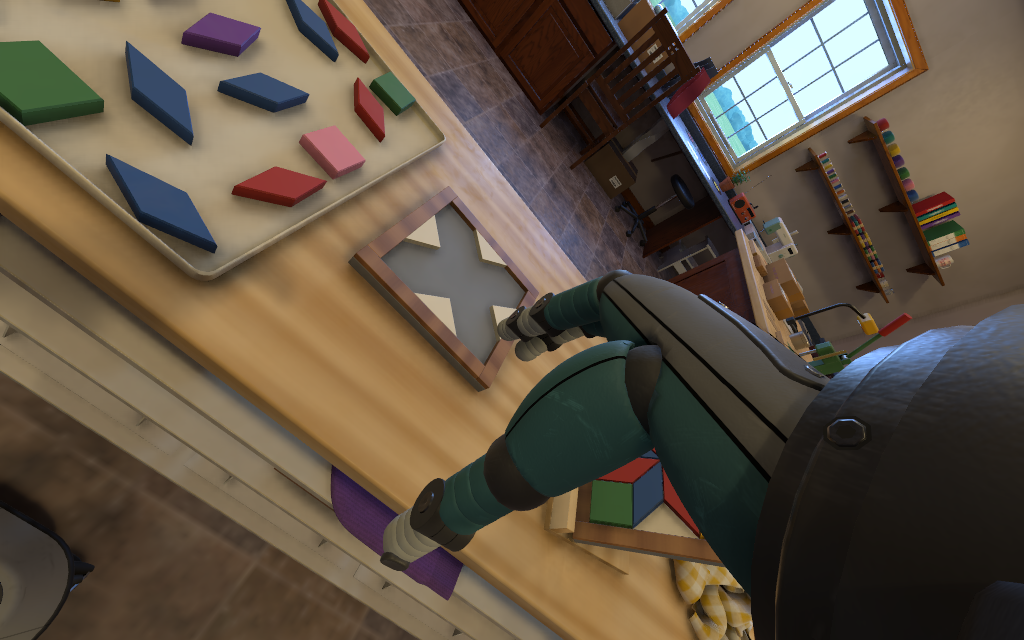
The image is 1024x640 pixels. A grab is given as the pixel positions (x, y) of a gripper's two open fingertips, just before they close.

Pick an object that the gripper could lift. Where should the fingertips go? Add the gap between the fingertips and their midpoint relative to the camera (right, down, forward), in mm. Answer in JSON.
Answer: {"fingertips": [[198, 6], [248, 71]], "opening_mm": 76, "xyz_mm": [-311, -303, 410]}

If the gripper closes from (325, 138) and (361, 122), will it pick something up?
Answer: No

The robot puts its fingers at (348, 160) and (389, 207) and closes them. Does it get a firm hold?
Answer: No

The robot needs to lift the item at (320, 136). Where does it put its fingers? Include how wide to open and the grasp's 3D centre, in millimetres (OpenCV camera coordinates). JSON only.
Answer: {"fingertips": [[308, 129], [355, 180]], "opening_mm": 73, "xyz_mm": [-214, -197, 454]}

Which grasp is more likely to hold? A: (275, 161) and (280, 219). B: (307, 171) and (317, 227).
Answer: A

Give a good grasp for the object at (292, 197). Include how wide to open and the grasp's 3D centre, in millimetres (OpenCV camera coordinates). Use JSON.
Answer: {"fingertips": [[282, 164], [283, 219]], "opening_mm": 69, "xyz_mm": [-236, -133, 391]}

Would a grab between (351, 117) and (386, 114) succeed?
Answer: Yes

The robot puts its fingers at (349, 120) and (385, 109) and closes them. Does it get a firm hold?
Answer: Yes

